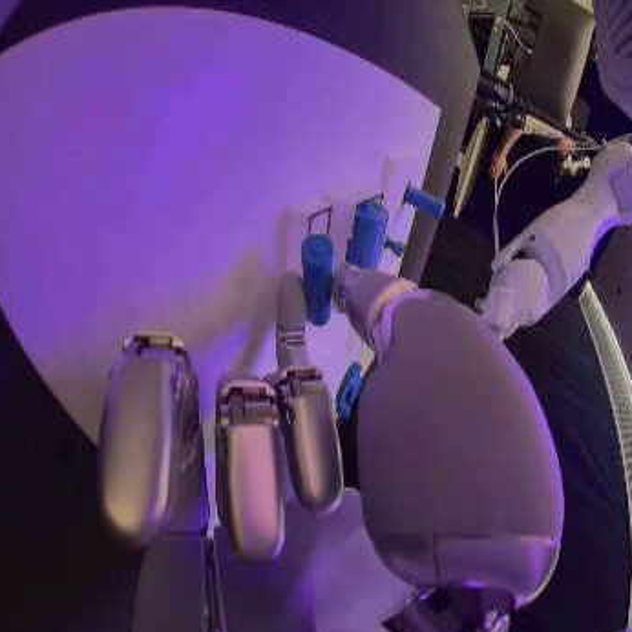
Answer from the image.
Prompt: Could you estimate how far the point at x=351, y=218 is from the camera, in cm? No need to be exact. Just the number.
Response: 14

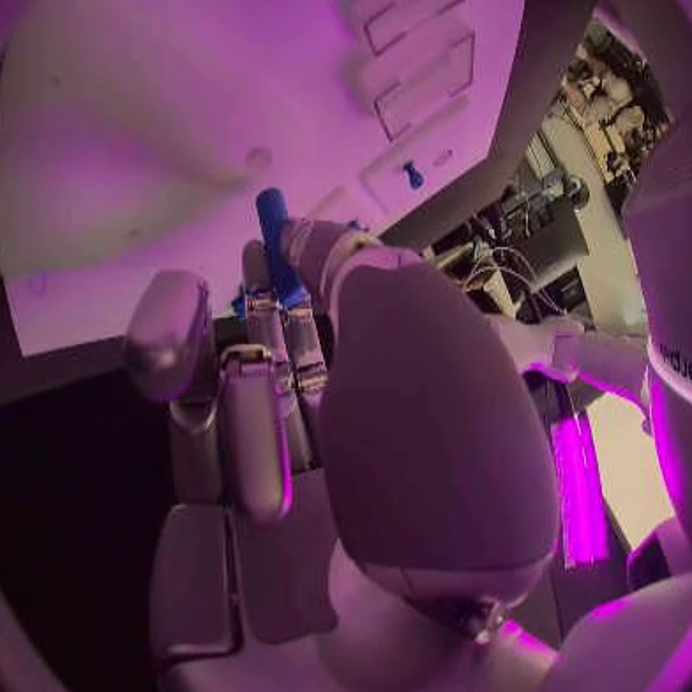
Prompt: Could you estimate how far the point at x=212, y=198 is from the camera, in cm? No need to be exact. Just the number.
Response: 12

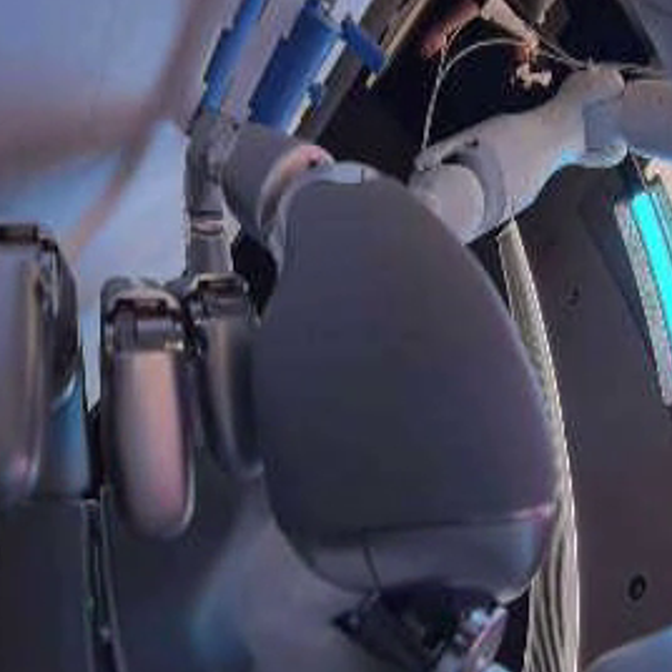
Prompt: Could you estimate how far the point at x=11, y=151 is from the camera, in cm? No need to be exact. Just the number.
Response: 5

